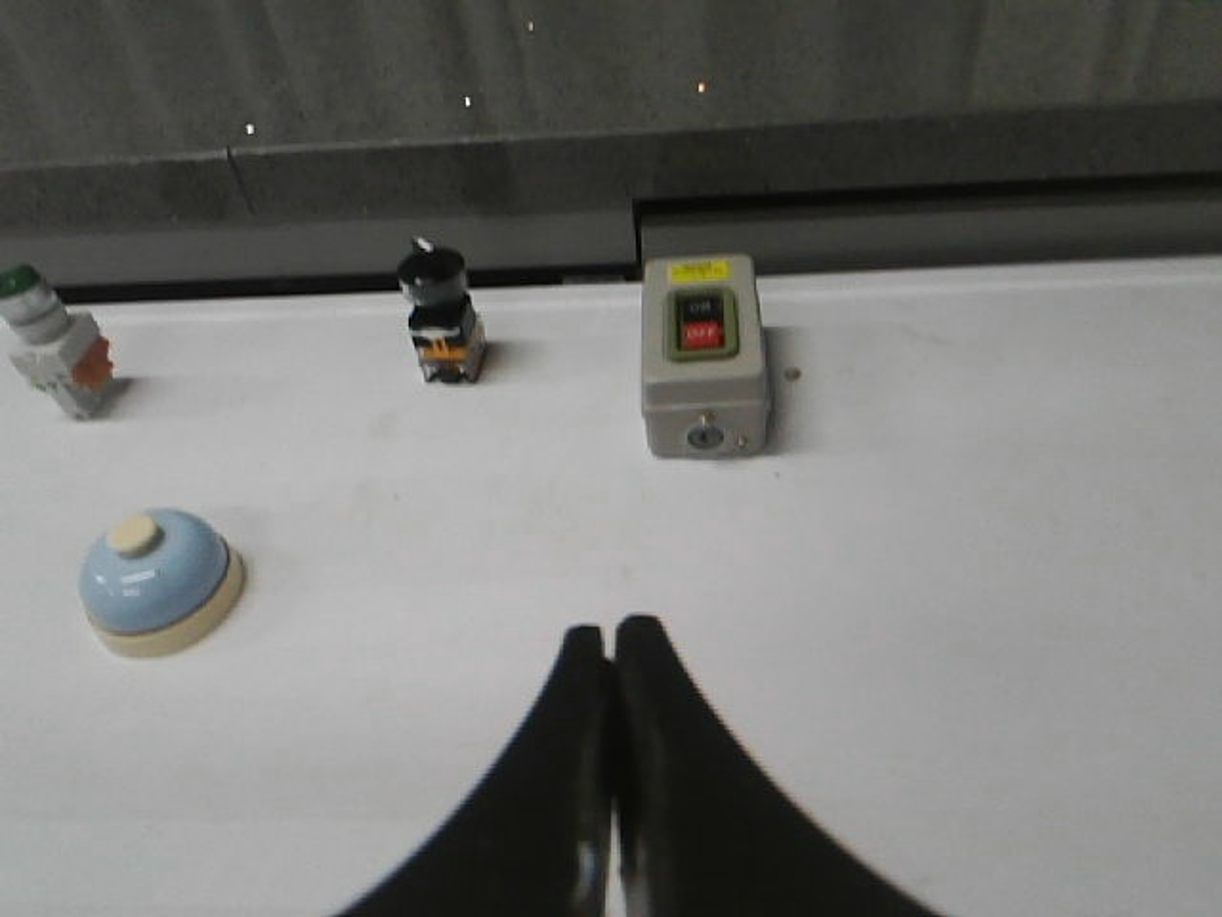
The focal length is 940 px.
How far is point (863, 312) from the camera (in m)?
0.542
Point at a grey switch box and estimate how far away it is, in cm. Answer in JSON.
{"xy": [707, 402], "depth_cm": 43.8}
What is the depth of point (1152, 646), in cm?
36.2
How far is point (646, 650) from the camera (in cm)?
10.2
